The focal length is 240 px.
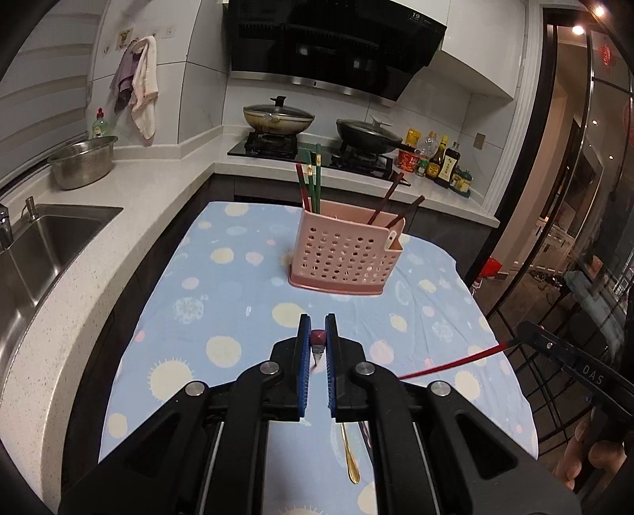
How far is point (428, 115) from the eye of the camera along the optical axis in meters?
1.190

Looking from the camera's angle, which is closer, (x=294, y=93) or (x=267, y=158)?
(x=267, y=158)

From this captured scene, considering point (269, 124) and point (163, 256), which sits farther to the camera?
point (269, 124)

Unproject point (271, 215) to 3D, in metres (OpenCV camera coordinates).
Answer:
(-0.114, -0.102, 0.587)

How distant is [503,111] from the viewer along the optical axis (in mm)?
850

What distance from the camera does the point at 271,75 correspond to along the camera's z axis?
0.962 meters

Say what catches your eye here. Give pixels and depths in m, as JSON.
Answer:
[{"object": "blue spotted cloth", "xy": [222, 301], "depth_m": 0.359}, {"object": "dark-red chopstick", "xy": [318, 337], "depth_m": 0.113}]

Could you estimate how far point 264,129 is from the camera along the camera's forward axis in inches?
35.04

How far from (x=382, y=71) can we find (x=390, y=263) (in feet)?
3.467

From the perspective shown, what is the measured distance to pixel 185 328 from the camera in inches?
11.89

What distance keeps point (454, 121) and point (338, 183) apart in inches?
42.68

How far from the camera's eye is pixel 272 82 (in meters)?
1.036

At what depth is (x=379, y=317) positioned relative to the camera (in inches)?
16.08

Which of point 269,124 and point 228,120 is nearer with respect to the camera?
point 269,124

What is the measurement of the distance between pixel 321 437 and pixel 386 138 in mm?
1020

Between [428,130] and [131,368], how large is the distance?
1.661 meters

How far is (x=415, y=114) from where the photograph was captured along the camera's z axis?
3.896 ft

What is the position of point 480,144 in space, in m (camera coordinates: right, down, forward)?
(0.951, -0.659, 1.082)
